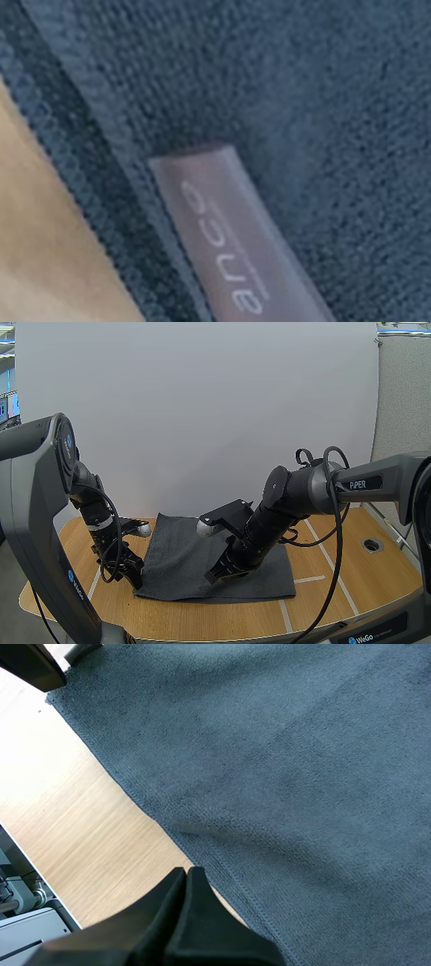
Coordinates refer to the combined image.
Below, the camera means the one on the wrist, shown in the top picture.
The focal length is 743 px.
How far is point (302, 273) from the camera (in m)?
0.134
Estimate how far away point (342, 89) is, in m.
0.132
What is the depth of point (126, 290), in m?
0.137
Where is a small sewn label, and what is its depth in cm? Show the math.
Pixel: (244, 247)
Endpoints: (197, 277), (278, 231)
Apparent size = √((278 - 197)² + (277 - 231)²) = 93 px
Actual size ≈ 1.7 cm
Depth = focal length × actual size / apparent size = 743 × 1.7 / 93 = 13.6 cm
